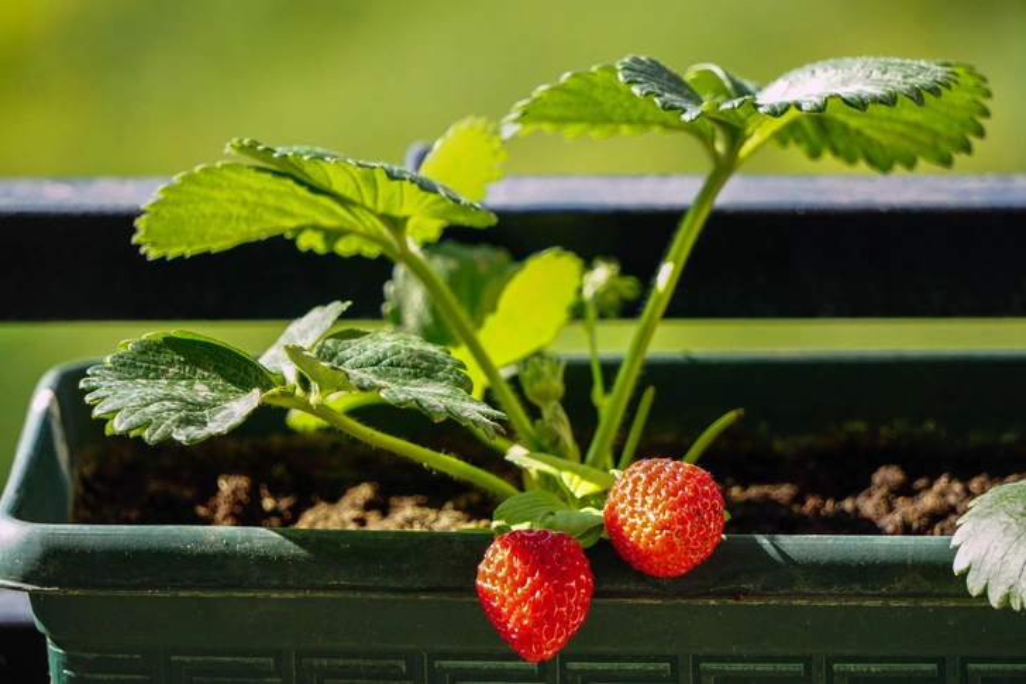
- depth check: the leaf stalk at (656,310) vs the red strawberry at (536,590), which is farther
- Depth comparison of the leaf stalk at (656,310) and the red strawberry at (536,590): the farther is the leaf stalk.
- How wide should I open the fingers to get around the red strawberry at (536,590)?
- The real width of the red strawberry at (536,590) is roughly 2.8 centimeters.
- What is the true length of the leaf stalk at (656,310), not its size in pixels?
- The longest side of the leaf stalk at (656,310) is approximately 9.5 centimeters.
- Now find how far the red strawberry at (536,590) is from the leaf stalk at (656,310).
- The direct distance between the leaf stalk at (656,310) and the red strawberry at (536,590) works out to 12.4 centimeters.
